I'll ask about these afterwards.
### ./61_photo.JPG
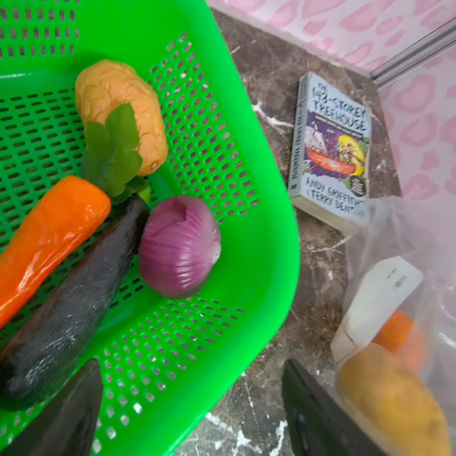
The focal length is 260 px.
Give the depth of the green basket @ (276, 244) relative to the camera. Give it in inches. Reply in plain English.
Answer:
7.1 inches.
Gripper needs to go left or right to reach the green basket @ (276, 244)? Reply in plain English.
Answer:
I'm going with right.
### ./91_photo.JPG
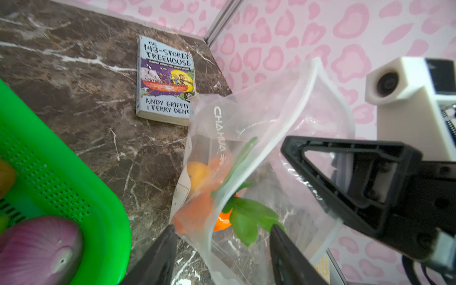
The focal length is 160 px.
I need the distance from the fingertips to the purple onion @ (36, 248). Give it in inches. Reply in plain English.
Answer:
Approximately 6.5 inches.
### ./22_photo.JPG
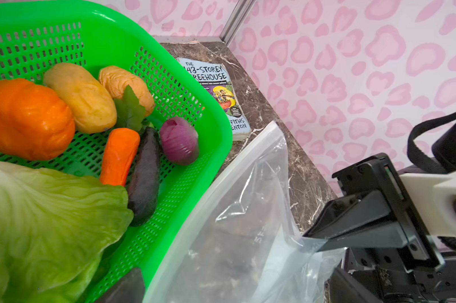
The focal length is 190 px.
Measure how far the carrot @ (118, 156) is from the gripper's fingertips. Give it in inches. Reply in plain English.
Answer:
Something like 9.0 inches.
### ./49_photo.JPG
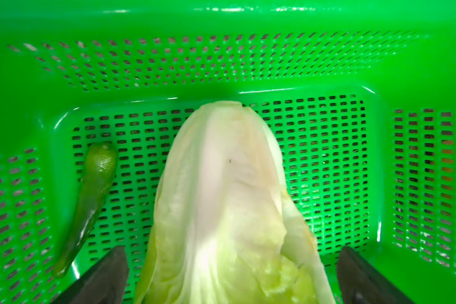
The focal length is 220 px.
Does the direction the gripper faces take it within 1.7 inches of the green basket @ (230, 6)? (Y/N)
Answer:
N
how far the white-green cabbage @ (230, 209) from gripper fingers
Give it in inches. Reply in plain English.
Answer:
Approximately 0.9 inches.
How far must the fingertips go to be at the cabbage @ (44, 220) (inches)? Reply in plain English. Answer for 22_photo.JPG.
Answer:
6.0 inches from the fingertips.
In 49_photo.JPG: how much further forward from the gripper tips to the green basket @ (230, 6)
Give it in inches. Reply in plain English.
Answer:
Around 2.2 inches forward.
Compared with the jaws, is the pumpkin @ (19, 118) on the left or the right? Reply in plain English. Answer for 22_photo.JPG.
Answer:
Left, that's it.
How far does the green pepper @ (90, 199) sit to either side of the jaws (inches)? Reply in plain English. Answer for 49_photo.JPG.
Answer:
About 4.3 inches left, I think.
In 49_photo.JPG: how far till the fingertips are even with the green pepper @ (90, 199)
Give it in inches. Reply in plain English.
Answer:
That'd be 2.9 inches.
